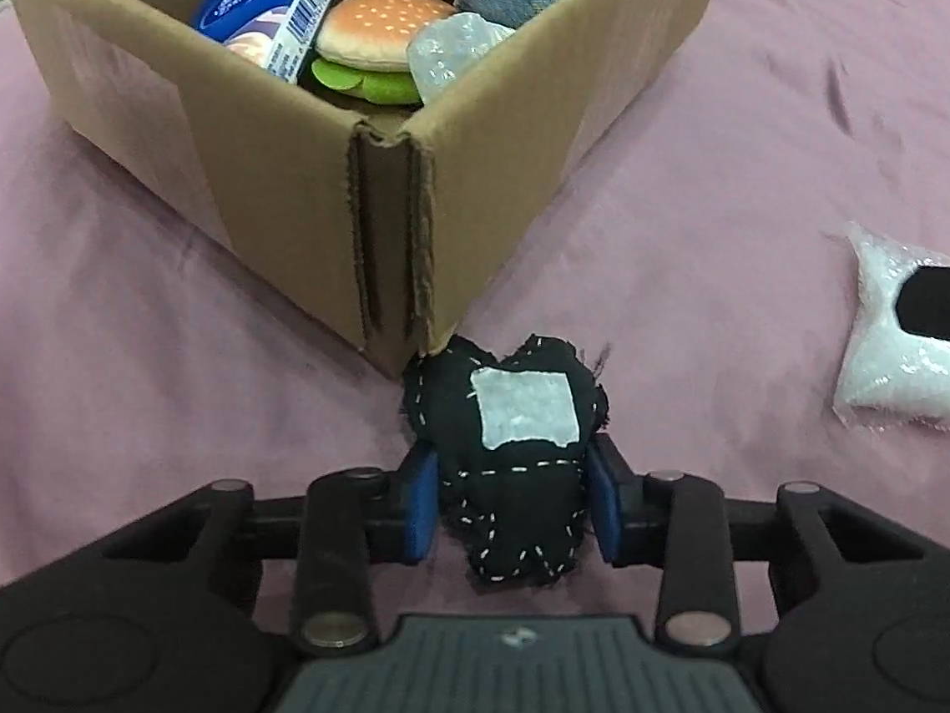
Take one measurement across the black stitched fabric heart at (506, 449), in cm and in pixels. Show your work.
Actual span ≈ 5.2 cm
Opposite edges: (504, 357), (509, 585)
Span in pixels = sqrt((509 - 504)^2 + (585 - 357)^2) = 228 px
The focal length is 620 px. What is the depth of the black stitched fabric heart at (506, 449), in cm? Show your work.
Distance = focal length * actual span / span in pixels = 620 * 5.2 / 228 = 14.1 cm
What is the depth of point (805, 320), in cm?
19.2
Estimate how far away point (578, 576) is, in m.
0.141
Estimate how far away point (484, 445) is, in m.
0.132
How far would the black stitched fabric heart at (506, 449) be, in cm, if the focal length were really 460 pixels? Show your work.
Distance = focal length * actual span / span in pixels = 460 * 5.2 / 228 = 10.5 cm
